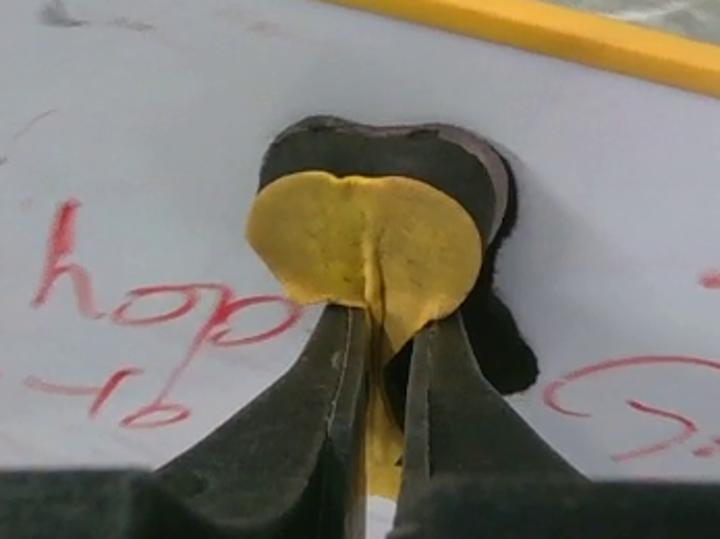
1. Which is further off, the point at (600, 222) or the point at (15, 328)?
the point at (15, 328)
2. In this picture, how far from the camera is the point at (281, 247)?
approximately 0.139 meters
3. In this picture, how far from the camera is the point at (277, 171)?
approximately 0.140 meters
